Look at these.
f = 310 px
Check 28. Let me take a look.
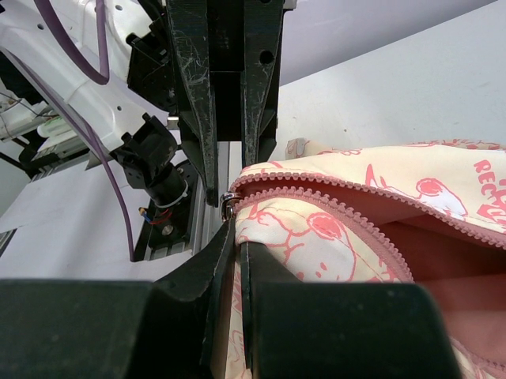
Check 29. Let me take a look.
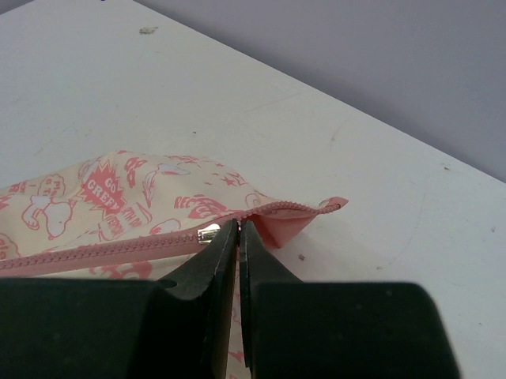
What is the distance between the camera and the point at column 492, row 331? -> 26 centimeters
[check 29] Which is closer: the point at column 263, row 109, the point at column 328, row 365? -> the point at column 328, row 365
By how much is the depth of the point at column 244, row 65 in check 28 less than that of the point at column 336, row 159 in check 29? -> 19 centimeters
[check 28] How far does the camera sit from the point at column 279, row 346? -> 3 centimeters
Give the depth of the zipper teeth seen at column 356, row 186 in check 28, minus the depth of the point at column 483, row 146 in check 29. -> -20 centimeters
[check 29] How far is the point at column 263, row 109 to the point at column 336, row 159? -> 12 centimeters
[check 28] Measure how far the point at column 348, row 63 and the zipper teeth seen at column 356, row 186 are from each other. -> 61 centimeters
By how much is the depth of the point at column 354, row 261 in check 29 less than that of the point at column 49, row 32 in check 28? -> 6 centimeters
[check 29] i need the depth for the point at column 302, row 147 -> 38 centimeters
